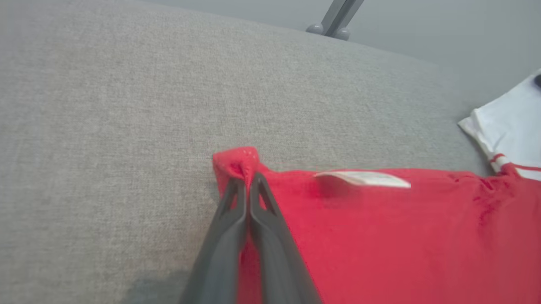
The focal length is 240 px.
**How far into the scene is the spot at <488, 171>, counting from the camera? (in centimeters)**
22.2

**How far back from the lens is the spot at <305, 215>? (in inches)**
5.3

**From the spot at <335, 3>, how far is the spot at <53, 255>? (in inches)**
24.2

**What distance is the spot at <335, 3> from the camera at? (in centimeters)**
53.2

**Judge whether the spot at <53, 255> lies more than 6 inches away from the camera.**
No.

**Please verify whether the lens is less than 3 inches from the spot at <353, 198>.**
No.

